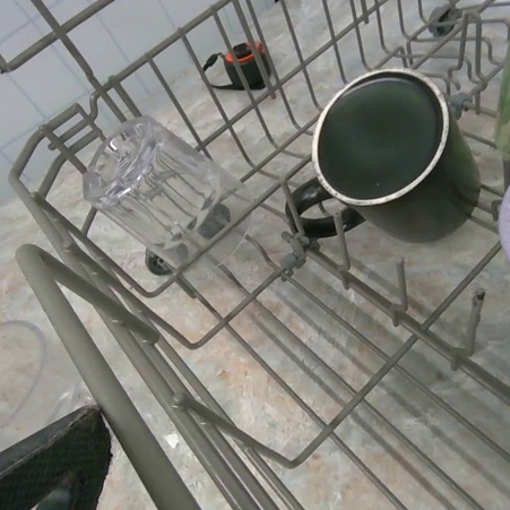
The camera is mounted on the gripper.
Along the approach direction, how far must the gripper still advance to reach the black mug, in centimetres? 17.3 cm
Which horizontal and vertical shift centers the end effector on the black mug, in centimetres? right by 3.9 cm, then up by 2.2 cm
